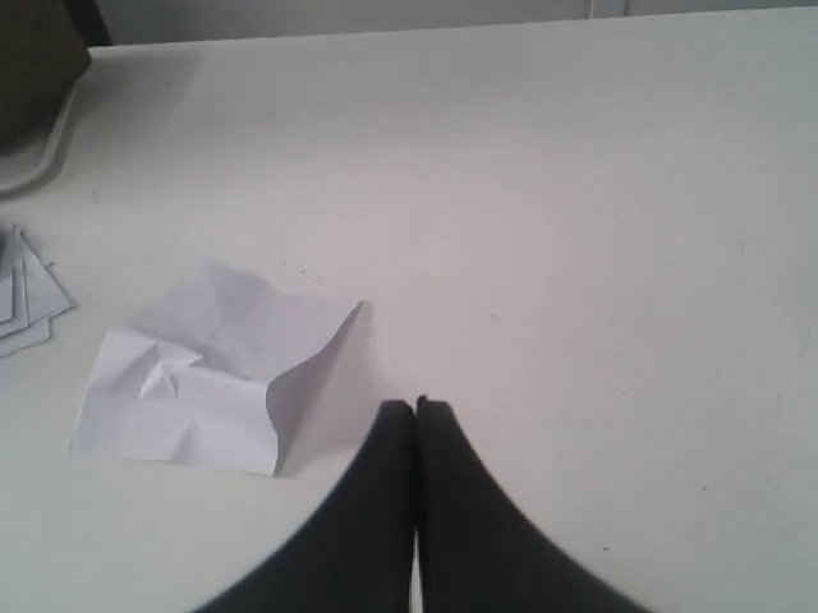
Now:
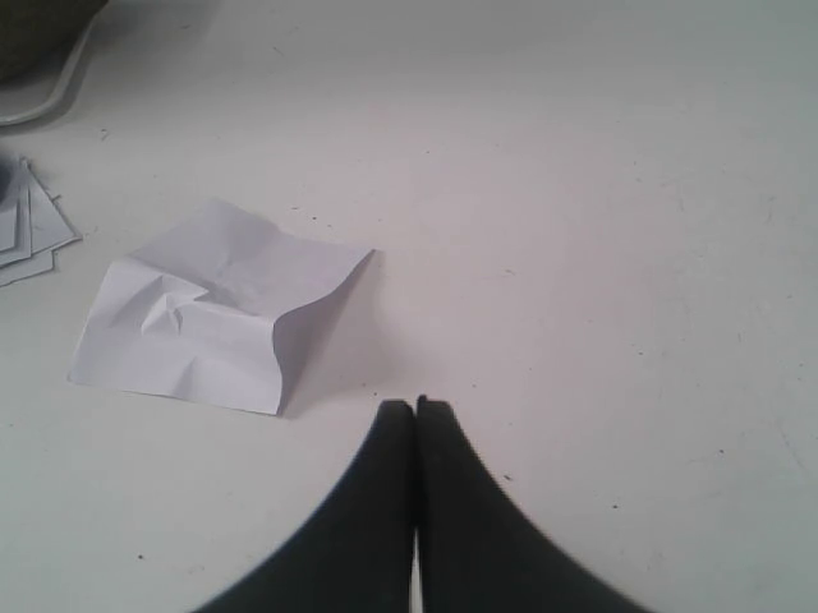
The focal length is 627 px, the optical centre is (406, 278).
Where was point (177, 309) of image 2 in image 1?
[172, 375]
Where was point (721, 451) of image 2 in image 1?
[701, 487]
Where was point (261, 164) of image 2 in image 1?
[248, 220]
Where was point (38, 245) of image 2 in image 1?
[35, 314]
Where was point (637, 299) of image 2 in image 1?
[615, 339]
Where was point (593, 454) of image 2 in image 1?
[580, 497]
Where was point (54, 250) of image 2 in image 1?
[50, 319]
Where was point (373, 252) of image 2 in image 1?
[362, 303]
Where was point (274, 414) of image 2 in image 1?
[271, 474]
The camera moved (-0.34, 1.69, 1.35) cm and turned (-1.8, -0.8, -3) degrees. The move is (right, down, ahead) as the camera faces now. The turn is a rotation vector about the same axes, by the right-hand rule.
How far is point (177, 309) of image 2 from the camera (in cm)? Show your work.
Match in image 1: (172, 375)
Lens distortion: small
With the camera's turn undone = (172, 375) rotated by (1.8, 0.8, 3) degrees = (179, 342)
Shift in y = 342 - 309 = 33 px
Pixels from centre = 342 - 278 = 64 px
Depth = (focal length * move down - pixels from centre * move ahead) / shift = (627 * 1.69 - 64 * 1.35) / 33 = (1059.63 - 86.4) / 33 = 973.23 / 33 = 29.5 cm
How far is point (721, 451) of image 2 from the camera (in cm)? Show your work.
Match in image 1: (701, 487)
Lens distortion: small
With the camera's turn undone = (701, 487) rotated by (1.8, 0.8, 3) degrees = (698, 482)
Shift in y = 482 - 451 = 31 px
Pixels from centre = 482 - 278 = 204 px
Depth = (focal length * move down - pixels from centre * move ahead) / shift = (627 * 1.69 - 204 * 1.35) / 31 = (1059.63 - 275.4) / 31 = 784.23 / 31 = 25.3 cm
